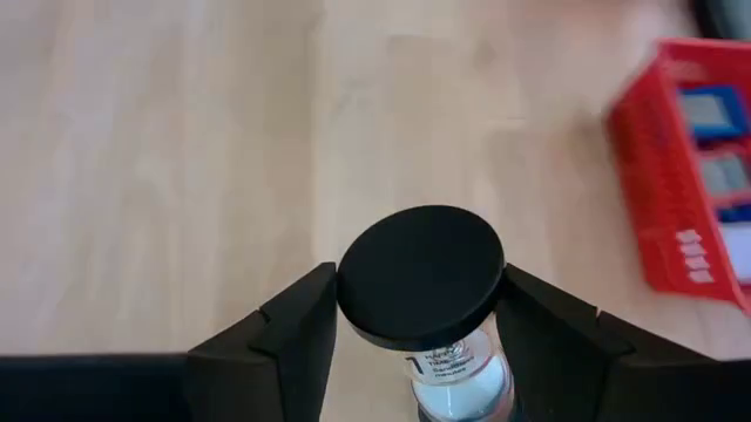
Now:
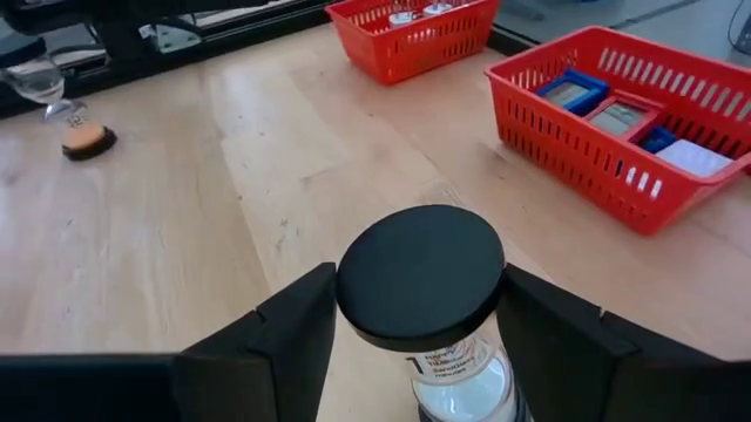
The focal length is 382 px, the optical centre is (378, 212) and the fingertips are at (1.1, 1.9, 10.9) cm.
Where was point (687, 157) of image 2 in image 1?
[743, 250]
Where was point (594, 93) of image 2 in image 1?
[729, 130]
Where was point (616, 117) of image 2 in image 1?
[724, 172]
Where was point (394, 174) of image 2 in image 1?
[485, 86]
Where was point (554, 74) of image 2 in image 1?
[715, 79]
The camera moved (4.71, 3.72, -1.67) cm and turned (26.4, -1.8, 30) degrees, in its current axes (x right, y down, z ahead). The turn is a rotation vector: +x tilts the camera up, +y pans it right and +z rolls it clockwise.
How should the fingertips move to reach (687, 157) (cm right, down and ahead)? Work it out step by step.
Same point in image 1: (743, 250)
Lens distortion: small
Corrected for the turn = (743, 250) rotated by (-26.4, 1.8, -30) degrees = (794, 222)
Shift in x = 794 - 687 = 107 px
Pixels from centre = 794 - 378 = 416 px
Depth = (focal length * move right - pixels from centre * move ahead) / shift = (382 * 4.71 - 416 * (-1.67)) / 107 = (1799.22 - (-694.72)) / 107 = 2493.94 / 107 = 23.3 cm
Right of the camera: about 19.1 cm
Down from the camera: about -3.4 cm
From the fingertips = (right, down, depth) - fingertips = (19.1, -3.4, 23.3) - (1.1, 1.9, 10.9) = (18.0, -5.3, 12.4) cm
Would closing now pinch that exact spot? no
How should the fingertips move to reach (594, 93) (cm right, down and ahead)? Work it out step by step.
Same point in image 1: (729, 130)
Lens distortion: small
Corrected for the turn = (729, 130) rotated by (-26.4, 1.8, -30) degrees = (678, 141)
Shift in x = 678 - 594 = 84 px
Pixels from centre = 678 - 378 = 300 px
Depth = (focal length * move right - pixels from centre * move ahead) / shift = (382 * 4.71 - 300 * (-1.67)) / 84 = (1799.22 - (-501)) / 84 = 2300.22 / 84 = 27.4 cm
Right of the camera: about 15.7 cm
Down from the camera: about -8.7 cm
From the fingertips = (right, down, depth) - fingertips = (15.7, -8.7, 27.4) - (1.1, 1.9, 10.9) = (14.6, -10.6, 16.5) cm
Would closing now pinch that exact spot? no
